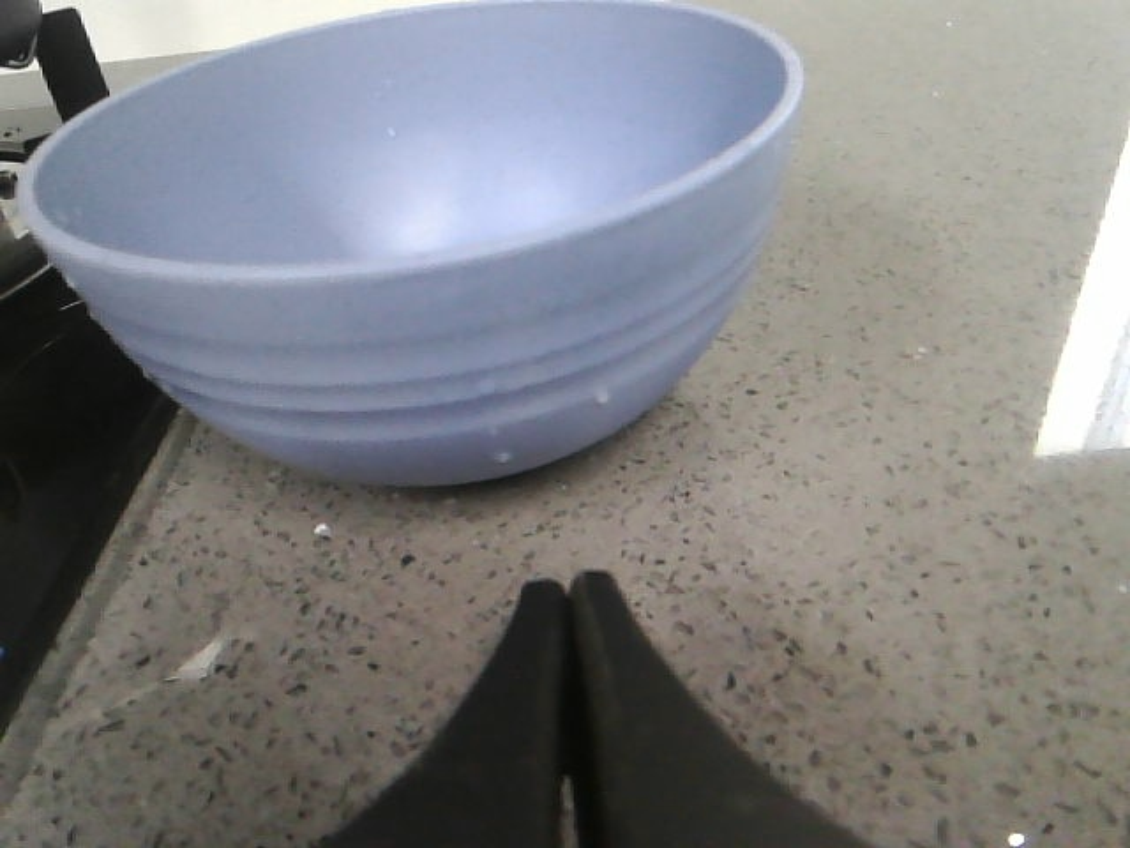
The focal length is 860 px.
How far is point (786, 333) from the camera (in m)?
0.23
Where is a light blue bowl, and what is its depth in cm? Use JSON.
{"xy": [444, 265], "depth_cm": 11.6}
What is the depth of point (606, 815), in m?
0.07
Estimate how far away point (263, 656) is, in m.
0.16
